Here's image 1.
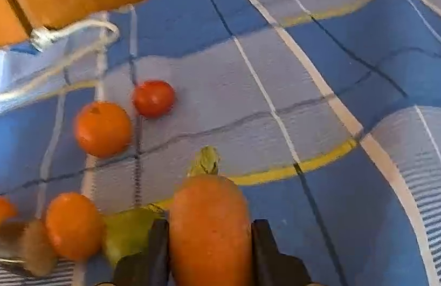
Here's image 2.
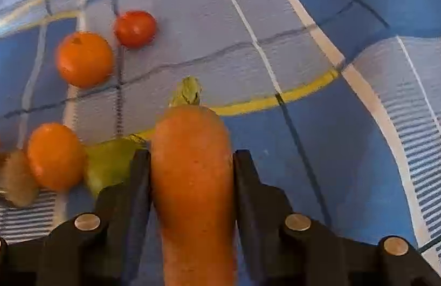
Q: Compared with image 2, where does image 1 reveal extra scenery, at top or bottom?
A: top
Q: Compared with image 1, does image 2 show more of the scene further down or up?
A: down
